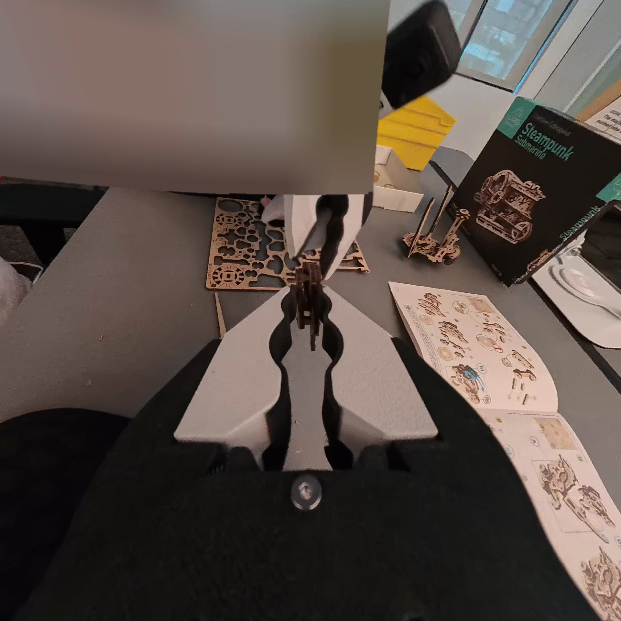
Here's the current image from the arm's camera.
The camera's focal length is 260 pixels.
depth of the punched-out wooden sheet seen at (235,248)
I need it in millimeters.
290 mm
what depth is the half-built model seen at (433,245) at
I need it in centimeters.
35.9 cm
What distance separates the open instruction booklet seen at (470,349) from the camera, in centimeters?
25.8 cm
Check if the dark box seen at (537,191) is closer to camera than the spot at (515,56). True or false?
True
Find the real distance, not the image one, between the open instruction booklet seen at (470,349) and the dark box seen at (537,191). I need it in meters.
0.238 m
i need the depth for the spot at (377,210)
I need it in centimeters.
42.9 cm
